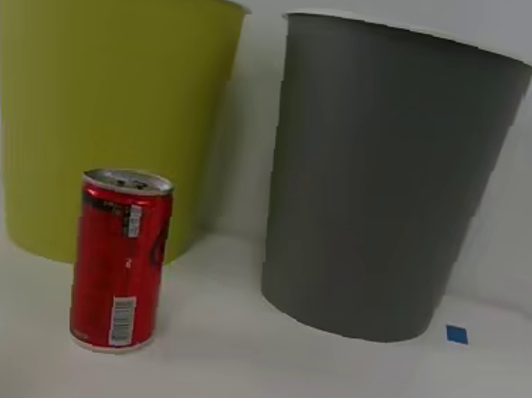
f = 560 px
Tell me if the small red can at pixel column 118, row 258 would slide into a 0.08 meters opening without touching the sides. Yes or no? yes
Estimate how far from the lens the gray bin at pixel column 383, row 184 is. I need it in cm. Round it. approximately 39 centimeters
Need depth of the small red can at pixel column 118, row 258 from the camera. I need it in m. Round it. approximately 0.32 meters
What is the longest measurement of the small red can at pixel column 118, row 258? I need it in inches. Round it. approximately 4 inches
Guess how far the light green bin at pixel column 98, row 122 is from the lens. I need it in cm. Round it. approximately 42 centimeters
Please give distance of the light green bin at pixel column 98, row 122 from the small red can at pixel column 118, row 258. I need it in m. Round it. approximately 0.15 meters
